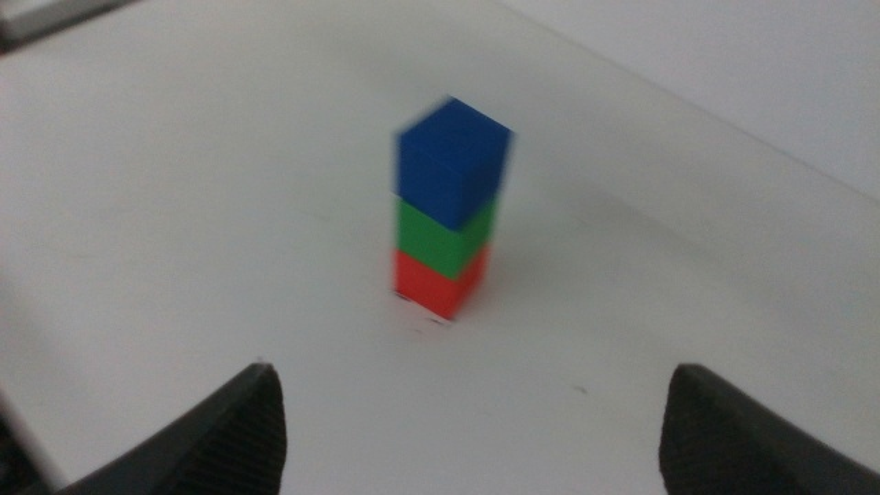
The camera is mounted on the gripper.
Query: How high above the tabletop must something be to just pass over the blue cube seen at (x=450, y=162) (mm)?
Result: approximately 152 mm
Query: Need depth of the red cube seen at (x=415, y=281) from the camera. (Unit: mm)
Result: approximately 446 mm
